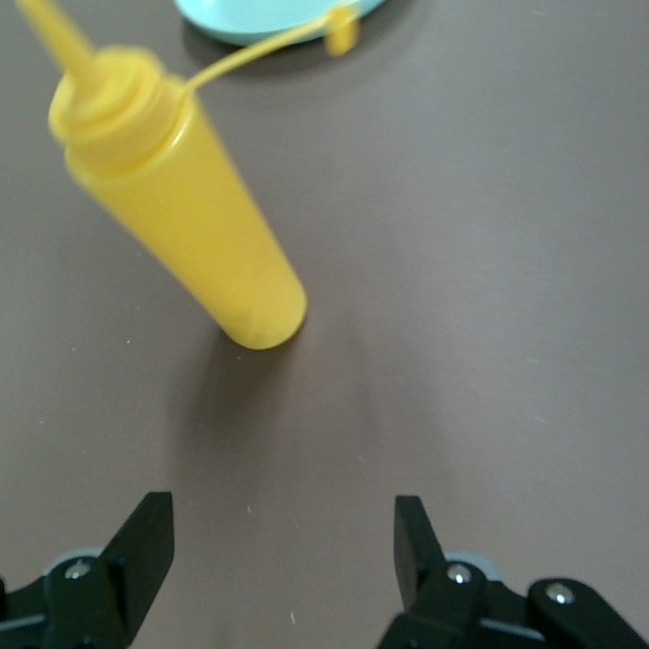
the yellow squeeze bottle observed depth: 0.148m
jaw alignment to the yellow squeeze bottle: 0.043m left, 0.117m up
